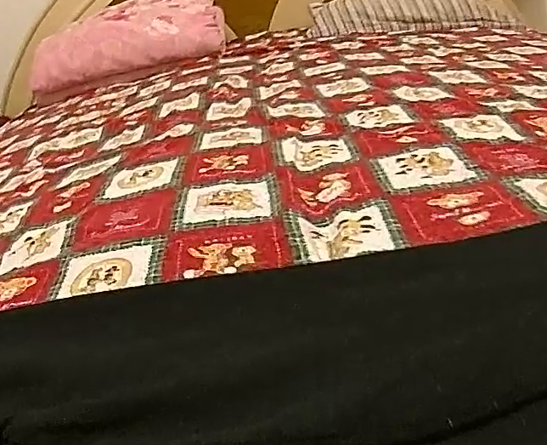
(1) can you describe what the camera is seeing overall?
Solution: the camera is looking across a bed toward its headboard, with a patterned cover spread over most of it. a pink fluffy item sits at the far left and a striped pillow is at the far right. a plain black fabric fills the bottom of the view.
(2) Seen from the camera, which is farther off, the spot at pixel (5, 9) or the bed located at (354, 163)?
Solution: the spot at pixel (5, 9)
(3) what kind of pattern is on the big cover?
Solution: it has a checkerboard of red and white squares with cartoon-like animal pictures and dark green checked borders.
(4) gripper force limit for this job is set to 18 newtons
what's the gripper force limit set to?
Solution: the gripper force limit is set to 18 newtons.
(5) Now determine: the spot at pixel (356, 3) or the spot at pixel (81, 129), which is farther from the camera?
Solution: the spot at pixel (356, 3)
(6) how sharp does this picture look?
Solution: a bit soft and grainy
